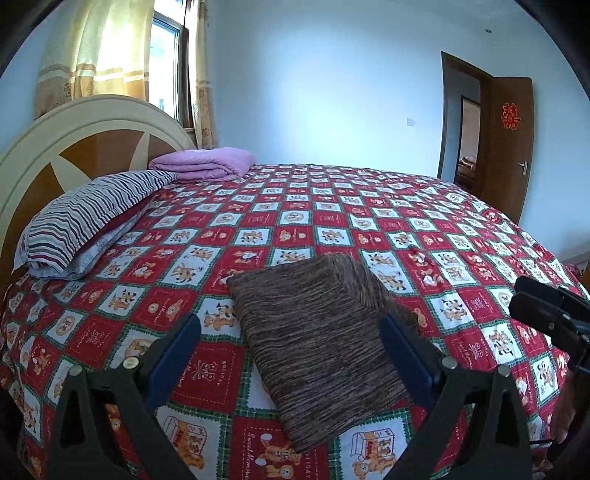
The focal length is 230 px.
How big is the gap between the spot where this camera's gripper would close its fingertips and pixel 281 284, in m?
0.164

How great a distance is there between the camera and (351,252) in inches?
16.97

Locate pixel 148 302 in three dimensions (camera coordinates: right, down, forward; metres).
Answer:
(-0.210, 0.077, 0.285)

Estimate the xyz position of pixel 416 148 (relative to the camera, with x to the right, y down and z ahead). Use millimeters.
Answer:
(1342, -1067, 1901)

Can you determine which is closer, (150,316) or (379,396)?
(379,396)

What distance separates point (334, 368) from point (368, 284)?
0.457 feet

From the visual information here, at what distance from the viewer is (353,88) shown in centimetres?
158.4

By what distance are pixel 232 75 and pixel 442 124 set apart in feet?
7.147

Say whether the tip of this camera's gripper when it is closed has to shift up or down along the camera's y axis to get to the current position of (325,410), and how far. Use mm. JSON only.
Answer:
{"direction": "down", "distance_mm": 105}

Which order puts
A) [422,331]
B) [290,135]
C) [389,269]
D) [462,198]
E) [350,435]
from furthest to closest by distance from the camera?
[290,135] → [462,198] → [389,269] → [422,331] → [350,435]

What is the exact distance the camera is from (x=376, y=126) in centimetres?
178.0

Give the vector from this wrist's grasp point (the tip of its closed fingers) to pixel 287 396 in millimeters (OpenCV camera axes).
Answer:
(0, 96, 42)

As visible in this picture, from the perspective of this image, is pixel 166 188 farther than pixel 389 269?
Yes

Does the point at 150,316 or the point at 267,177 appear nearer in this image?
the point at 150,316

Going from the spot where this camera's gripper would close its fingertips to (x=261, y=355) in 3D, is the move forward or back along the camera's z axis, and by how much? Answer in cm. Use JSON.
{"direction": "forward", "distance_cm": 7.7}

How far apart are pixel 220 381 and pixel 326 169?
109.7 cm

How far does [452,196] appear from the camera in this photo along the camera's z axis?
747 mm

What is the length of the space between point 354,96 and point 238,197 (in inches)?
67.59

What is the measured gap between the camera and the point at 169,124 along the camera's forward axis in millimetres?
1038

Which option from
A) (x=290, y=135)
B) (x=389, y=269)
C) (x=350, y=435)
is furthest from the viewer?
(x=290, y=135)

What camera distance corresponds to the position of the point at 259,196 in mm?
715

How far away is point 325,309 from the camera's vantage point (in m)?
0.260

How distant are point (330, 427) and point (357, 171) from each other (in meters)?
1.122

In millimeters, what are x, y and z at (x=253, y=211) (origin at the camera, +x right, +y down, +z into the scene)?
(-93, -107, 600)

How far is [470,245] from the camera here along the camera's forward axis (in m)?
0.443

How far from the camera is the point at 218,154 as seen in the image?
91.2 centimetres

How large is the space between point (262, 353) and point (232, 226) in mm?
362
